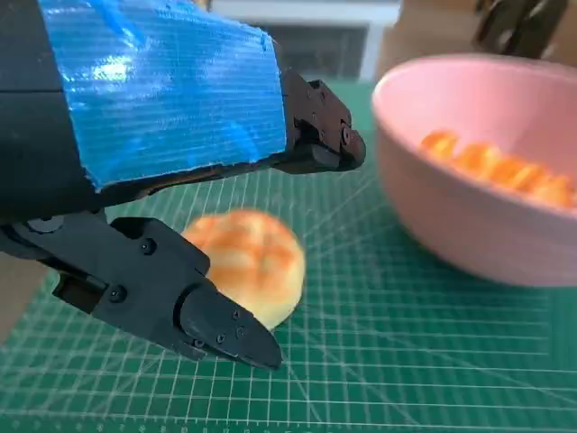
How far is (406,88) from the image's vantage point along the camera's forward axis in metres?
0.256

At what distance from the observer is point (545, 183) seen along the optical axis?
0.221 metres

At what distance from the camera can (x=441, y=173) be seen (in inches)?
6.41

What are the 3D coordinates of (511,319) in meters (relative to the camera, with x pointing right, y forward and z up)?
(0.135, 0.211, -0.061)

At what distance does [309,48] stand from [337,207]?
1.247 m

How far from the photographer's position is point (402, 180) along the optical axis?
0.634 ft

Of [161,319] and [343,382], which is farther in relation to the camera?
[343,382]

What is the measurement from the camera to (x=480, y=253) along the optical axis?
18.1 centimetres

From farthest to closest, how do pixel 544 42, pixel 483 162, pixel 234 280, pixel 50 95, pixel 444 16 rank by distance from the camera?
pixel 444 16, pixel 544 42, pixel 483 162, pixel 234 280, pixel 50 95

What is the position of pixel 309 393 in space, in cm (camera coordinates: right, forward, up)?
(1.1, 17.3, -8.6)

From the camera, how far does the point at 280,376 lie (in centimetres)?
17.9

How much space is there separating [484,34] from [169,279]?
144.23 inches

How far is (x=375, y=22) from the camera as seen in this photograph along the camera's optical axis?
1.036 metres

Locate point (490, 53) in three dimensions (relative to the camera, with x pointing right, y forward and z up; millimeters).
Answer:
(1628, 2802, 1321)

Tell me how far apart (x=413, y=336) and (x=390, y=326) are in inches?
0.52

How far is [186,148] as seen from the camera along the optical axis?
67 mm

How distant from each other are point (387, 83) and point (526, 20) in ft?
9.793

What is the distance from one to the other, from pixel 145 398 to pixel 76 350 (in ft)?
0.158

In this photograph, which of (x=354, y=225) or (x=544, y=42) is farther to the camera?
(x=544, y=42)

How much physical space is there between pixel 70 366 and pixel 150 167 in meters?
0.164

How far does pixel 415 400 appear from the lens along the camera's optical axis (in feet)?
0.568

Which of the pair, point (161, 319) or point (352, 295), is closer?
point (161, 319)

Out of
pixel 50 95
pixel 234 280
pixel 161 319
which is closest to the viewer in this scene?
pixel 50 95
